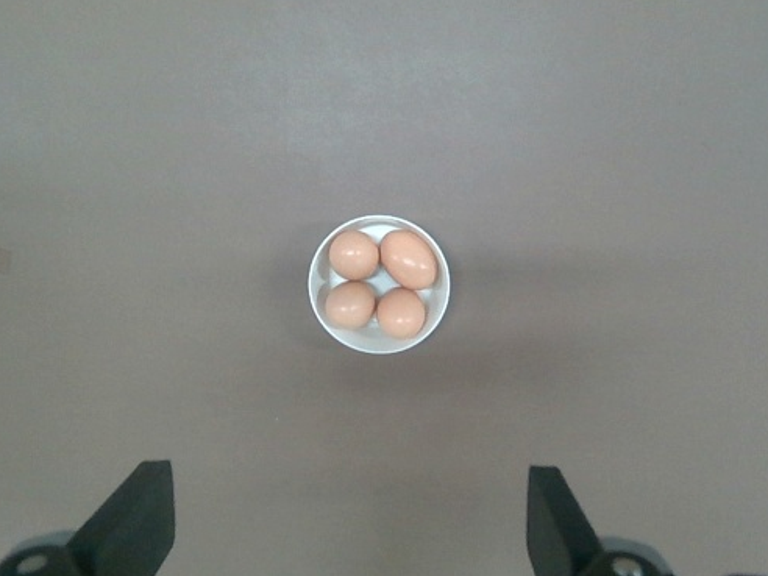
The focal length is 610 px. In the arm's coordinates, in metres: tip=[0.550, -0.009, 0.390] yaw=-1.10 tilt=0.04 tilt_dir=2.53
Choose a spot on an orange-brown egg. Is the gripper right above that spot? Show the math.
Orange-brown egg: at (352, 300)
Going straight down, the gripper lands at: (392, 275)
Gap right in the image ≈ -0.034 m
Gap up in the image ≈ -0.021 m
Image right, in the arm's axes = (cos(yaw), sin(yaw)) = (cos(-1.10), sin(-1.10)) = (0.454, -0.891)
Image up, in the arm's axes = (-sin(yaw), cos(yaw)) = (0.891, 0.454)
Move = gap right · image right + gap up · image up = -0.034 · (0.454, -0.891) + (-0.021) · (0.891, 0.454) = (-0.034, 0.021) m
New position = tip + move = (0.550, -0.009) + (-0.034, 0.021) = (0.516, 0.012) m
Length of the move = √((-0.034)² + 0.021²) = 0.040 m
Lined up (within 0.02 m)? 0.040 ≥ 0.02, so no
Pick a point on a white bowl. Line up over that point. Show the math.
White bowl: at (366, 339)
Going straight down, the gripper lands at: (392, 275)
Gap right in the image ≈ -0.024 m
Gap up in the image ≈ -0.058 m
Image right, in the arm's axes = (cos(yaw), sin(yaw)) = (cos(-1.10), sin(-1.10)) = (0.454, -0.891)
Image up, in the arm's axes = (-sin(yaw), cos(yaw)) = (0.891, 0.454)
Move = gap right · image right + gap up · image up = -0.024 · (0.454, -0.891) + (-0.058) · (0.891, 0.454) = (-0.063, -0.005) m
New position = tip + move = (0.550, -0.009) + (-0.063, -0.005) = (0.487, -0.014) m
Length of the move = √((-0.063)² + (-0.005)²) = 0.063 m
Lined up to begin with (within 0.02 m)? 0.063 ≥ 0.02, so no
